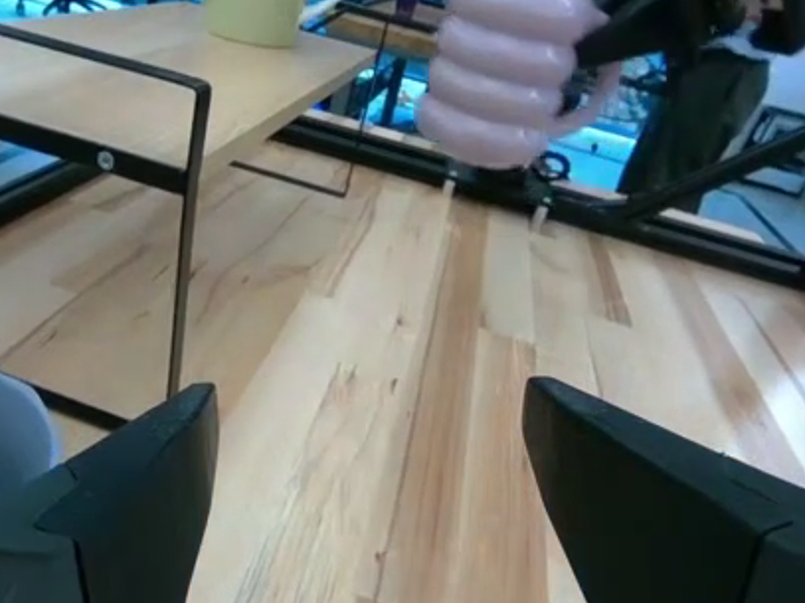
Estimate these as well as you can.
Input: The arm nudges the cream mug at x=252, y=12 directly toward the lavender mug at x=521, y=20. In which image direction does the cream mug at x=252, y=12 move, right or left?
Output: right
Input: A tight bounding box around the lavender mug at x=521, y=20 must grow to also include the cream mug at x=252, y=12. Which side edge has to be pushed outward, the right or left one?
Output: left
